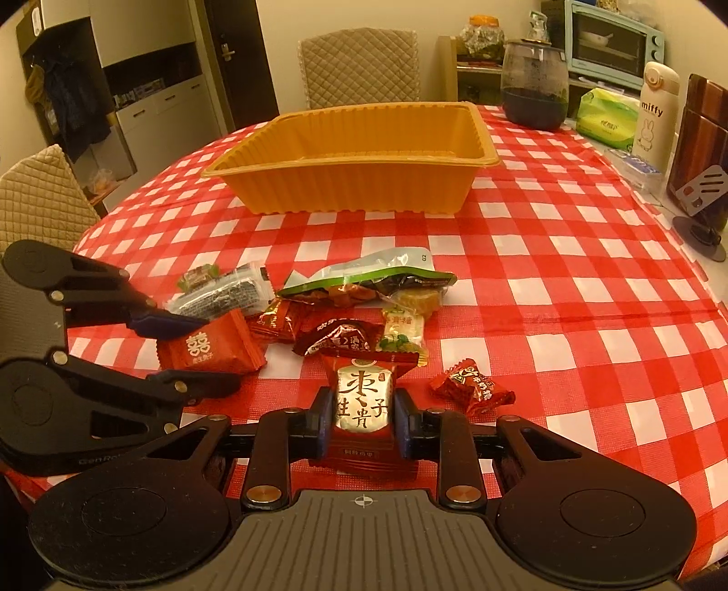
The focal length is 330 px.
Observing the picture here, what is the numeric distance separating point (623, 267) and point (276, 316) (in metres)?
0.278

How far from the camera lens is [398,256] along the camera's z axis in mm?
227

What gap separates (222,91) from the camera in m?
2.500

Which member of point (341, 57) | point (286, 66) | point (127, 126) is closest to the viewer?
point (341, 57)

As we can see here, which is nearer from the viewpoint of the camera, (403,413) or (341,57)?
(403,413)

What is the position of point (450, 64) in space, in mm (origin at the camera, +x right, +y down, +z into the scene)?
(278, -799, 848)

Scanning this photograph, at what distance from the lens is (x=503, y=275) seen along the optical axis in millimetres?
234

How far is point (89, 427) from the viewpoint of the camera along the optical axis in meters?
0.090

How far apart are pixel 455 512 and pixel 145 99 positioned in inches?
109.83

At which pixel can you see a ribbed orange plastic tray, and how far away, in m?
(355, 163), 0.246 m

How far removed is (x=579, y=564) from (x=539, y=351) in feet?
0.555

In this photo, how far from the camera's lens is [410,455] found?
0.311ft

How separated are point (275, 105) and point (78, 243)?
2863 millimetres

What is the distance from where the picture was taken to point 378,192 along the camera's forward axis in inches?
11.22

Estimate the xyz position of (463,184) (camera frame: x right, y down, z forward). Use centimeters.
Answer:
(8.2, -10.6, 25.8)

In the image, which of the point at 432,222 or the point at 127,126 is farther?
the point at 127,126

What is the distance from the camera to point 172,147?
2.132 meters

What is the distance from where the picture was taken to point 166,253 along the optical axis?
12.50 inches
